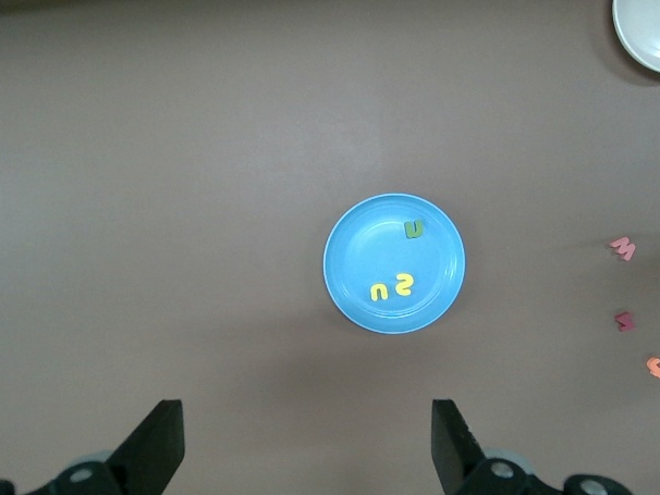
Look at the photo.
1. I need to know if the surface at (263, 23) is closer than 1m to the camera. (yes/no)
Yes.
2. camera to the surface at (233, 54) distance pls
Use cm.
About 58.9cm from the camera.
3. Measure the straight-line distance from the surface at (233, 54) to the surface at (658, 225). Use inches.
About 25.9in, straight-line.
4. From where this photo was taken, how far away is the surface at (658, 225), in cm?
Its depth is about 60.5cm.
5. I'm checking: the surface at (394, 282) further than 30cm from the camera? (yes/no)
Yes.
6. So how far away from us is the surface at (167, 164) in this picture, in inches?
Roughly 23.6in.
